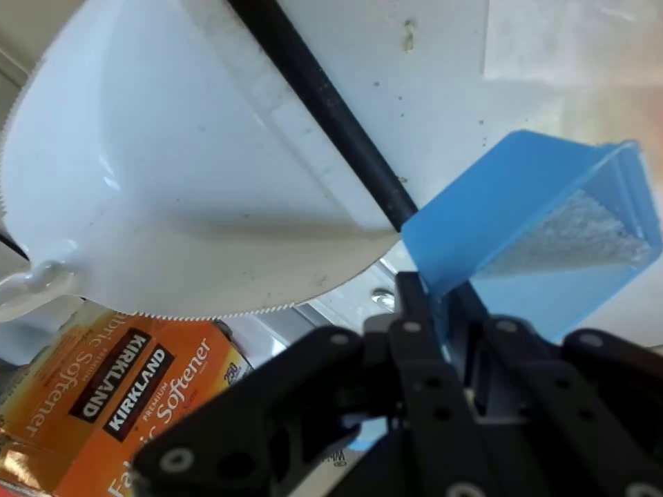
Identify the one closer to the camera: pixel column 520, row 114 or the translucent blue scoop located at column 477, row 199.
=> translucent blue scoop located at column 477, row 199
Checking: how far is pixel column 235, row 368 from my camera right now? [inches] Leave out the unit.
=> 19.5
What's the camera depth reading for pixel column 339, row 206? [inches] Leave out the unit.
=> 12.7
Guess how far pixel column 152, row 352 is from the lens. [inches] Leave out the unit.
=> 16.4
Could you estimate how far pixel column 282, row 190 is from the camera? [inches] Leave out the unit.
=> 12.9
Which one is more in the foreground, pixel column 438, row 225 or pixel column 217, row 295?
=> pixel column 438, row 225
